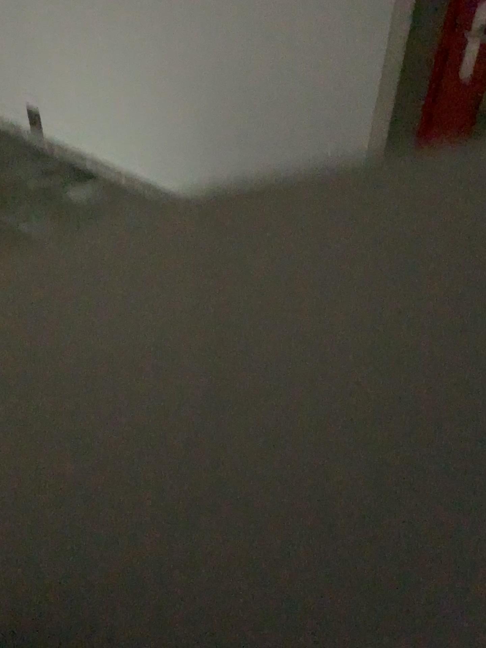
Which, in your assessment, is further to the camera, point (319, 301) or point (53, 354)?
point (319, 301)

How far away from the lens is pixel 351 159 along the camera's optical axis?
203 centimetres

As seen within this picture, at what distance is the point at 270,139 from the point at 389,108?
520 mm

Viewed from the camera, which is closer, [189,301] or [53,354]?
[53,354]

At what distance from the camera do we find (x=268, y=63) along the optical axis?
2.06 m

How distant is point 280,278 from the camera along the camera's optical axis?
234 cm

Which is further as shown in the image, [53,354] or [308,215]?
[308,215]

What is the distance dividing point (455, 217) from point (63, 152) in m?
2.33

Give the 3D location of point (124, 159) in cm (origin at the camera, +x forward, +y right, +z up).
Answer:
(295, -65, 87)

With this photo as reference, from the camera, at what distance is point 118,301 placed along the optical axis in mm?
2186

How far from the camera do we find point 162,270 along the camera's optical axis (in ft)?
7.74

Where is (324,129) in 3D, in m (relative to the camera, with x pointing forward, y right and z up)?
(2.04, 0.31, 0.72)

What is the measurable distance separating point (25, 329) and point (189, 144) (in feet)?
3.84

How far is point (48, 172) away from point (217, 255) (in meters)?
1.29

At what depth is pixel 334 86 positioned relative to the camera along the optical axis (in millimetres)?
1927

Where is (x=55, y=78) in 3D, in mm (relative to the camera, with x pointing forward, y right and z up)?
(3002, -1045, 1339)

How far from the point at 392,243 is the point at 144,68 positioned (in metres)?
1.41

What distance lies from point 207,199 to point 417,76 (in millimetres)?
1168

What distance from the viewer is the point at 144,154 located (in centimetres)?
282

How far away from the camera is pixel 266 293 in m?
2.27

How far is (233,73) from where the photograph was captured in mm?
2195
